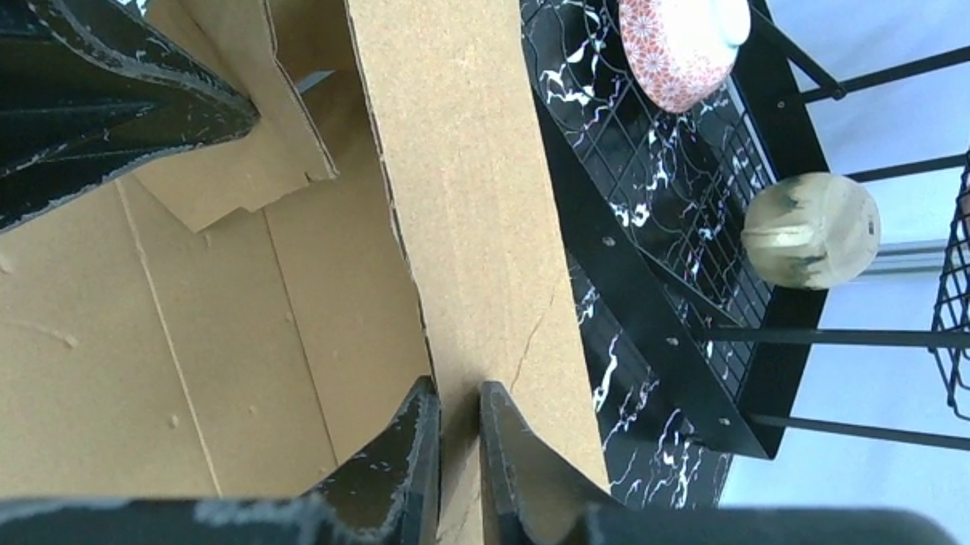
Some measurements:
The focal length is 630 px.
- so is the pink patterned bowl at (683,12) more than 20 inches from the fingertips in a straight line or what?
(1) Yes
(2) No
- (2) No
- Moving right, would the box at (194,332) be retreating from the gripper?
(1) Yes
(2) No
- (2) No
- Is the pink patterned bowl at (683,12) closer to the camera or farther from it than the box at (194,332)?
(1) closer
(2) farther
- (2) farther
